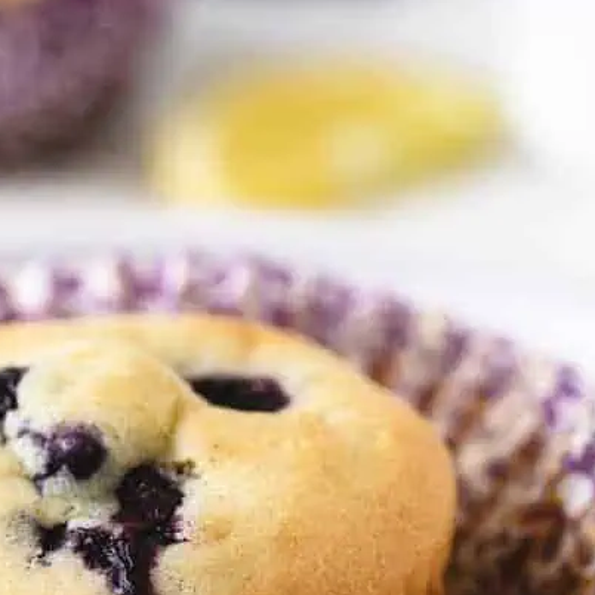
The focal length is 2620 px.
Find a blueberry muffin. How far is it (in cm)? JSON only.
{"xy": [128, 586], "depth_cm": 24.0}
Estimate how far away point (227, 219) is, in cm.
35.6
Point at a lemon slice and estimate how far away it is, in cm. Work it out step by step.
Location: (320, 136)
Opposite edges: (154, 160), (498, 113)
Span in pixels = sqrt((498 - 154)**2 + (160 - 113)**2) = 347 px
Physical span ~ 5.9 cm
Depth = focal length * physical span / span in pixels = 2620 * 5.9 / 347 = 44.5 cm
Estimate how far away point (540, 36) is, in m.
0.457
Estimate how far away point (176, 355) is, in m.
0.269
